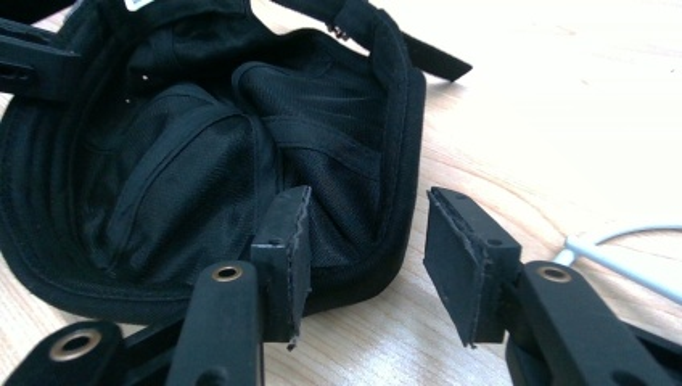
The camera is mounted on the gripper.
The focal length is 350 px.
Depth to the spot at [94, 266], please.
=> Roughly 14.9 centimetres.
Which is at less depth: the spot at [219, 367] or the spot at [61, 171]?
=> The nearer one is the spot at [219, 367].
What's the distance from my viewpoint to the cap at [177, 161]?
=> The cap at [177, 161] sits about 15.4 centimetres away.
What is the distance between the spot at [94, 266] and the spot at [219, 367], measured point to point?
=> Straight line: 13.5 centimetres.
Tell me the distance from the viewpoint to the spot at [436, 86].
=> Roughly 21.1 centimetres.
